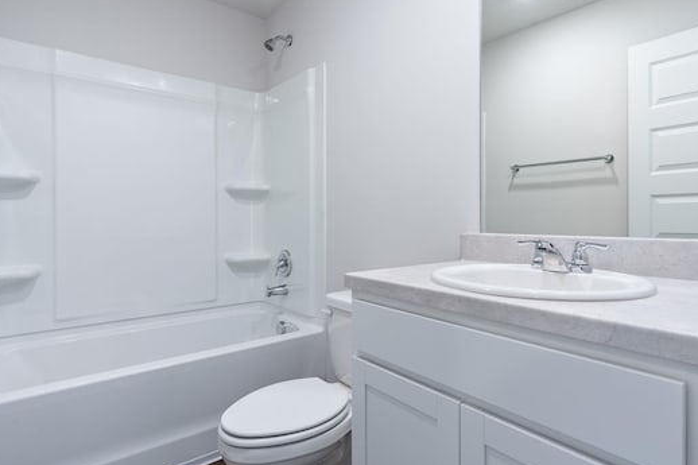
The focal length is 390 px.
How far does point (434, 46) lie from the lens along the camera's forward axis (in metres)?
1.58

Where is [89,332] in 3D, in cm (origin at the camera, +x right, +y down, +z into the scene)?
(-137, 53, 210)

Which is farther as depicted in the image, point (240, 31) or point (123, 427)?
point (240, 31)

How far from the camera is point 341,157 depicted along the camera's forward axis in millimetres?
2047

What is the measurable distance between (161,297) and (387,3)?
199 cm

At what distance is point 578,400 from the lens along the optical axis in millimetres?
651

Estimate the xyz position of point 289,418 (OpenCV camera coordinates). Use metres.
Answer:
(-0.19, 0.61, 1.28)

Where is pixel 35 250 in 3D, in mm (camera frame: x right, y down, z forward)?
(-1556, 87, 1979)

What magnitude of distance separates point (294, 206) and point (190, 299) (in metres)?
0.86

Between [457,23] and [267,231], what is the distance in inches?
67.5

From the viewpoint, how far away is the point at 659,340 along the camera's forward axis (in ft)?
1.87

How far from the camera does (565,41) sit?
1276 millimetres

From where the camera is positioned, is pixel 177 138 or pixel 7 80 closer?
pixel 7 80

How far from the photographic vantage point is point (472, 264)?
4.25 feet

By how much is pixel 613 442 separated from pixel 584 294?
253 millimetres

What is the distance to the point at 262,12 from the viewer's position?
8.66 feet

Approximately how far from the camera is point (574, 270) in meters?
1.08

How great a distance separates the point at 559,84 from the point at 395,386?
111cm

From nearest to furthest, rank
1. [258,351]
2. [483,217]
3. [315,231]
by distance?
[483,217] < [258,351] < [315,231]

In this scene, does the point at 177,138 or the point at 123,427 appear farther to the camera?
the point at 177,138

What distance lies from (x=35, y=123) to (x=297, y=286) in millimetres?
1565

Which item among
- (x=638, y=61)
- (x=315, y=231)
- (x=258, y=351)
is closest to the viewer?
(x=638, y=61)

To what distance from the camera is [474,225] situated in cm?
150
